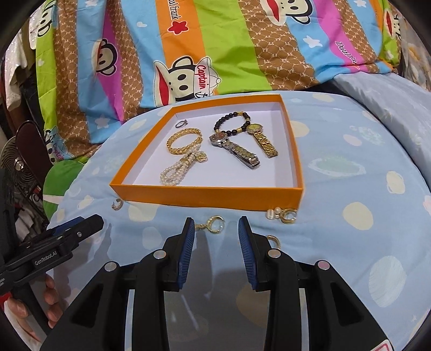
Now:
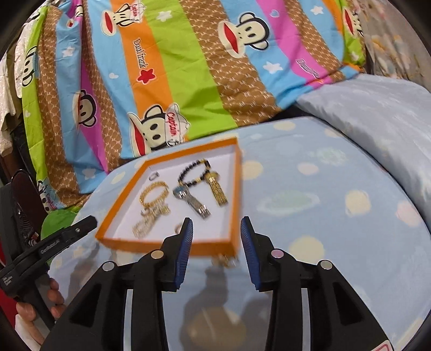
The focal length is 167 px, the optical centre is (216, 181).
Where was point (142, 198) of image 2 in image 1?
[170, 144]
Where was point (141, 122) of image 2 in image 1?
[168, 71]
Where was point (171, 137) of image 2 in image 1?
[199, 90]
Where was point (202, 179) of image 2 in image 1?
[244, 129]
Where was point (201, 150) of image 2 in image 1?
[238, 102]
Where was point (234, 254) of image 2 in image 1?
[292, 210]
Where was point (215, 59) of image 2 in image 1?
[255, 21]
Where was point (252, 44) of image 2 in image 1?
[294, 16]
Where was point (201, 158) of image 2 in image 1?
[239, 110]
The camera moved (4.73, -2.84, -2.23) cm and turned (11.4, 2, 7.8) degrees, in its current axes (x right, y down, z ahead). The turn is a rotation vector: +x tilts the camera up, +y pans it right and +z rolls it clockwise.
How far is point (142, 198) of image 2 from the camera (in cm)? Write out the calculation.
Match in image 1: (170, 144)
Lens distortion: too large to triangulate
Depth ≈ 28.1 cm
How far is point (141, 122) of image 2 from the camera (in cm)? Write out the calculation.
Match in image 1: (168, 71)
Lens distortion: too large to triangulate
Depth ≈ 48.0 cm
